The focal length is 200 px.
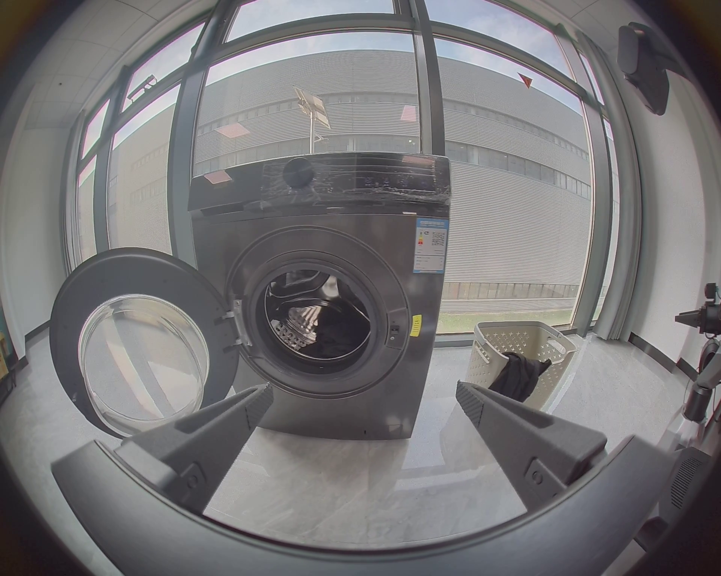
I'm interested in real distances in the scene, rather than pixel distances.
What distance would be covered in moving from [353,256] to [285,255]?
0.144m

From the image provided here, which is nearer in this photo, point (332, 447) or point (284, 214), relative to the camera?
point (284, 214)

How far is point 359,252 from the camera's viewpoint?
1.259 feet

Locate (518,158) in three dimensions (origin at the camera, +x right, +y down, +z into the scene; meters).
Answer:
(0.906, -0.740, 0.785)

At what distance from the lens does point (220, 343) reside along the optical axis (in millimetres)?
386

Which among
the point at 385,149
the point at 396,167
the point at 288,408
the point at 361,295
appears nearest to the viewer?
the point at 396,167

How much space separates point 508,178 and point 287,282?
4.163 feet

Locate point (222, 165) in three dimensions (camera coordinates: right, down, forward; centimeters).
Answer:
(-81.0, -72.4, 88.5)

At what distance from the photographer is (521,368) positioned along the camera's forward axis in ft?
1.424

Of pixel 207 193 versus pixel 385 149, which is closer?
pixel 207 193

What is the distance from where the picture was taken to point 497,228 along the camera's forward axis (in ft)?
3.063

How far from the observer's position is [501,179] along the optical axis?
847 mm

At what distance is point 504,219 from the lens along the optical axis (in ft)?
3.011

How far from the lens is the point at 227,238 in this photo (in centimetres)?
37.6

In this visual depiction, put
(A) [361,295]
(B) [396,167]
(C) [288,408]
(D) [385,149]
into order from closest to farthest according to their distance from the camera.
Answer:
(B) [396,167] < (A) [361,295] < (C) [288,408] < (D) [385,149]

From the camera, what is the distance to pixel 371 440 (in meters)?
0.565

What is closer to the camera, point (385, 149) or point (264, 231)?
point (264, 231)

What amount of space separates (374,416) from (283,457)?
34.7 cm

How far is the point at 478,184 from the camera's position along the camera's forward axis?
869mm

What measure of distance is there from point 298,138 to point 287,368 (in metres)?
1.056

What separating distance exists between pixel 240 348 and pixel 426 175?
60.8 centimetres

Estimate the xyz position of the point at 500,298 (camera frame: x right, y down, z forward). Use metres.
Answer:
(0.897, 0.068, 1.079)

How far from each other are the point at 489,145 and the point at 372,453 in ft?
4.875
